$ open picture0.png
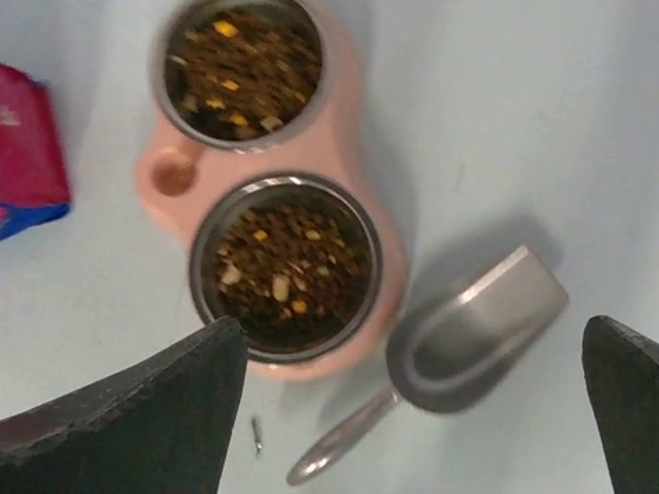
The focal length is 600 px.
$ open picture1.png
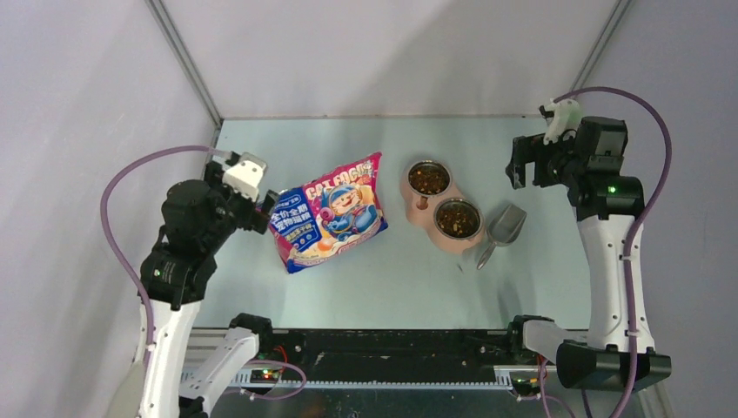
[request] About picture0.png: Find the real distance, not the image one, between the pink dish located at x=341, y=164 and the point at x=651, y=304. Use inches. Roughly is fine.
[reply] 10 in
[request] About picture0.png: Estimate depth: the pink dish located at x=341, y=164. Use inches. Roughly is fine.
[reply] 17 in
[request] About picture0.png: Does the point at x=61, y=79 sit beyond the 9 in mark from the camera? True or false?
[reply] true
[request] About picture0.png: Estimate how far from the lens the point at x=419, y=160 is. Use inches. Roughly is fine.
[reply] 18 in
